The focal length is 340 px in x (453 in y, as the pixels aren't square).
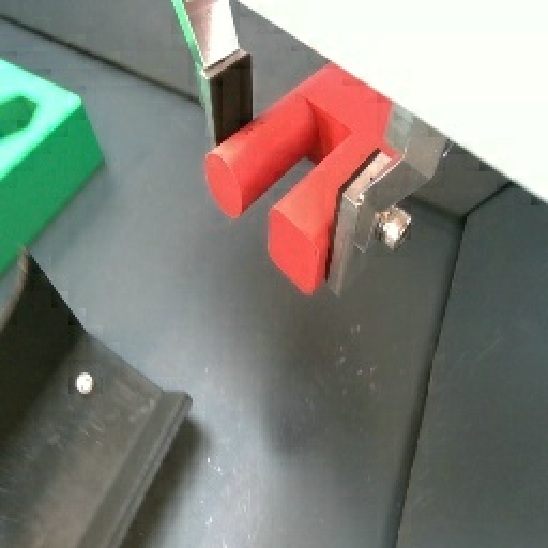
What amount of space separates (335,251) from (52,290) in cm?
17.3

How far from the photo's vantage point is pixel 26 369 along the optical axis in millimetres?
200

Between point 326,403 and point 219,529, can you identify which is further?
point 326,403

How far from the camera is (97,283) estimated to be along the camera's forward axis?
0.260 meters

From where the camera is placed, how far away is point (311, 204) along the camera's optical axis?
0.129 m

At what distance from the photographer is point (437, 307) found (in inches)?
9.59

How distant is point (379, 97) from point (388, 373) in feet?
0.433

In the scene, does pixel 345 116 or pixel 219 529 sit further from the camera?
pixel 219 529

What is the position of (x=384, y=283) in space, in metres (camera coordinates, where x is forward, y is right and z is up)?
(0.253, 0.088, -0.005)

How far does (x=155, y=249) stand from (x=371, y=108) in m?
0.188

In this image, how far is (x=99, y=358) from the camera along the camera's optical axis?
0.225 metres

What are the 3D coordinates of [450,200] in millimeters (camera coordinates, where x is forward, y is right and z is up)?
(270, 149, 45)

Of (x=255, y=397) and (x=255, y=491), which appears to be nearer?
(x=255, y=491)

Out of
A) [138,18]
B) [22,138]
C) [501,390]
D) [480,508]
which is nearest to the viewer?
[480,508]

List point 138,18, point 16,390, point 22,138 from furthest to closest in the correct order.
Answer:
point 138,18 > point 22,138 > point 16,390

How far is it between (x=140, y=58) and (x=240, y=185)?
31.1cm

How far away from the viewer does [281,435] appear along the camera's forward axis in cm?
20.7

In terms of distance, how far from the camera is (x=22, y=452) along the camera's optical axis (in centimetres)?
19.9

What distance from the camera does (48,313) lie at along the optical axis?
0.202 meters

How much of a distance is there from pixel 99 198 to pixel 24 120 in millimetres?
90

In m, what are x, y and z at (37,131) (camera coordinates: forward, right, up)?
(0.267, -0.186, 0.086)

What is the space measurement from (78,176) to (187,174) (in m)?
0.099

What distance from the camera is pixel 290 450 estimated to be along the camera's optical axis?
20.3 cm
